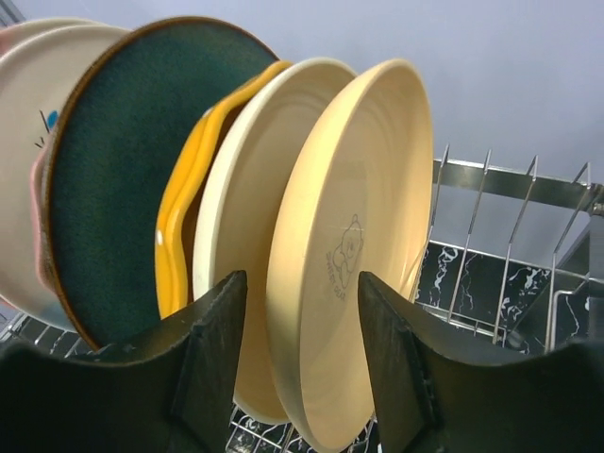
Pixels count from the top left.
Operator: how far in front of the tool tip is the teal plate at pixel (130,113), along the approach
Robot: 7.2 centimeters.
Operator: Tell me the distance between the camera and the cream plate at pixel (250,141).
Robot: 14.6 centimeters.
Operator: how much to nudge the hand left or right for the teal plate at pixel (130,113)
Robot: Left: 8.0 centimeters.
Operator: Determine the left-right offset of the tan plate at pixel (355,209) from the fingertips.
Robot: Right: 3.0 centimeters.
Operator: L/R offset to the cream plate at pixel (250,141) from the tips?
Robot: Left: 2.0 centimeters.
